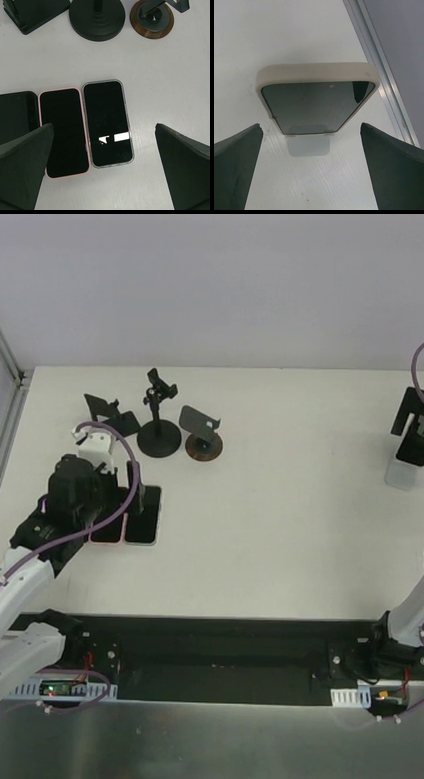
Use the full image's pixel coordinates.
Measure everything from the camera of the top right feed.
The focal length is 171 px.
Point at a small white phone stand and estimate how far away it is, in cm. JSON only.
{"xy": [308, 146], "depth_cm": 27.2}
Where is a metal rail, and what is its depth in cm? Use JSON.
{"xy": [382, 74], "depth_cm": 29.8}
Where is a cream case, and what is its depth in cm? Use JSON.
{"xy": [317, 98], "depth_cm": 11.4}
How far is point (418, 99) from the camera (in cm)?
27.6
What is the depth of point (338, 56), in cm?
27.2
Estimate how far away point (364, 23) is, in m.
0.297
